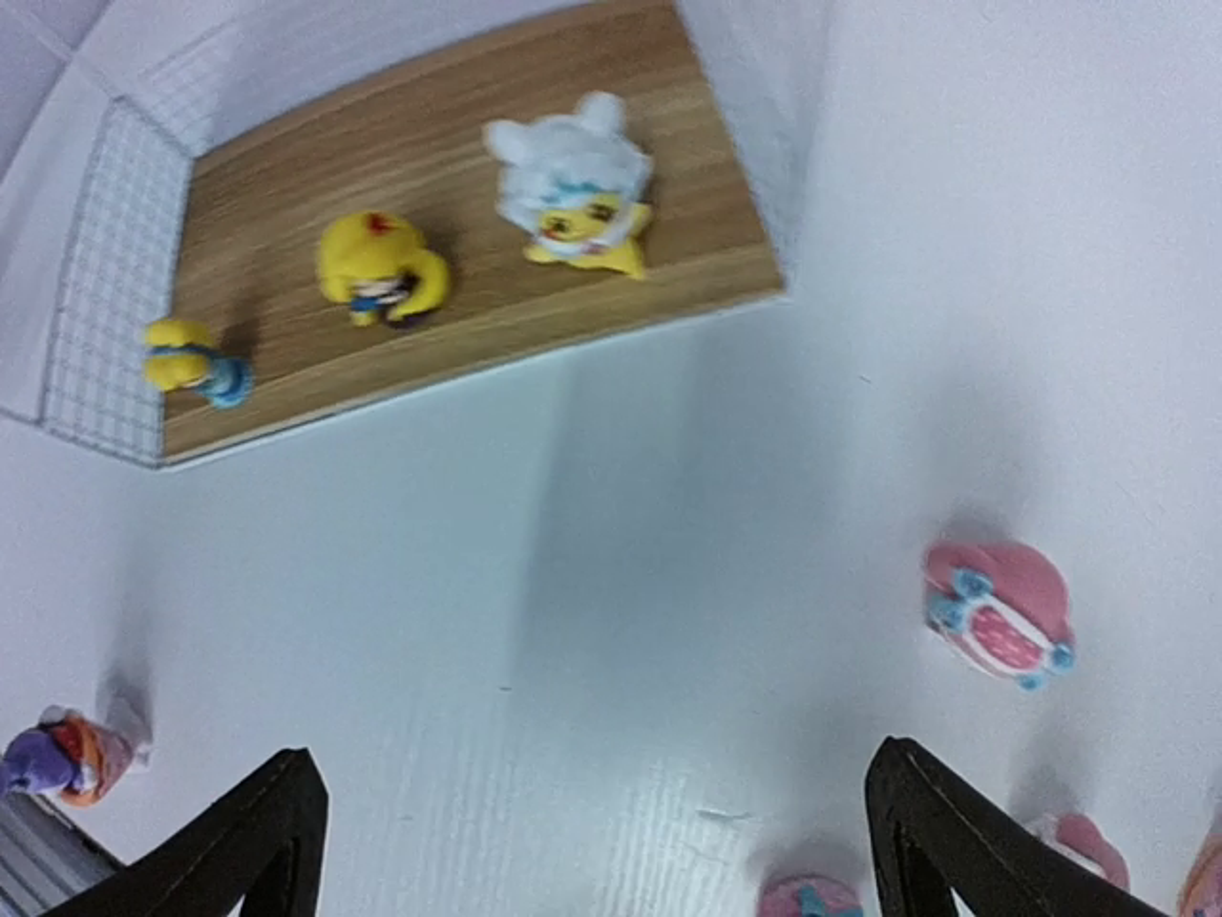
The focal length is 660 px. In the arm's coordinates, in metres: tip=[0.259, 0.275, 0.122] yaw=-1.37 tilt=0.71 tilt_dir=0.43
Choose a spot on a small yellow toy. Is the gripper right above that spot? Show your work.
Small yellow toy: pixel (379, 268)
Going straight down, the gripper lands at: (668, 692)
Offset right in the image ≈ -0.087 m
Offset up in the image ≈ 0.142 m
Image right, in the arm's axes = (cos(yaw), sin(yaw)) = (cos(-1.37), sin(-1.37)) = (0.199, -0.980)
Image up, in the arm's axes = (-sin(yaw), cos(yaw)) = (0.980, 0.199)
Move = offset right * image right + offset up * image up = -0.087 * (0.199, -0.980) + 0.142 * (0.980, 0.199) = (0.122, 0.114) m
Target = tip + move = (0.259, 0.275) + (0.122, 0.114) = (0.381, 0.389) m
Distance to move = sqrt(0.122^2 + 0.114^2) = 0.167 m
Lined up (within 0.02 m)? 0.167 >= 0.02, so no
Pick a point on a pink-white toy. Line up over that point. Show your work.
Pink-white toy: pixel (1072, 835)
Going straight down, the gripper lands at: (668, 692)
Offset right in the image ≈ 0.135 m
Offset up in the image ≈ -0.055 m
Image right, in the arm's axes = (cos(yaw), sin(yaw)) = (cos(-1.37), sin(-1.37)) = (0.199, -0.980)
Image up, in the arm's axes = (-sin(yaw), cos(yaw)) = (0.980, 0.199)
Move = offset right * image right + offset up * image up = 0.135 * (0.199, -0.980) + (-0.055) * (0.980, 0.199) = (-0.027, -0.143) m
Target = tip + move = (0.259, 0.275) + (-0.027, -0.143) = (0.232, 0.132) m
Distance to move = sqrt((-0.027)^2 + (-0.143)^2) = 0.146 m
Lined up to begin with (within 0.02 m)? 0.146 >= 0.02, so no
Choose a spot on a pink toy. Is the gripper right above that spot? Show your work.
Pink toy: pixel (999, 600)
Going straight down, the gripper lands at: (668, 692)
Offset right in the image ≈ 0.099 m
Offset up in the image ≈ 0.026 m
Image right, in the arm's axes = (cos(yaw), sin(yaw)) = (cos(-1.37), sin(-1.37)) = (0.199, -0.980)
Image up, in the arm's axes = (-sin(yaw), cos(yaw)) = (0.980, 0.199)
Move = offset right * image right + offset up * image up = 0.099 * (0.199, -0.980) + 0.026 * (0.980, 0.199) = (0.045, -0.092) m
Target = tip + move = (0.259, 0.275) + (0.045, -0.092) = (0.304, 0.183) m
Distance to move = sqrt(0.045^2 + (-0.092)^2) = 0.102 m
Lined up (within 0.02 m)? 0.102 >= 0.02, so no
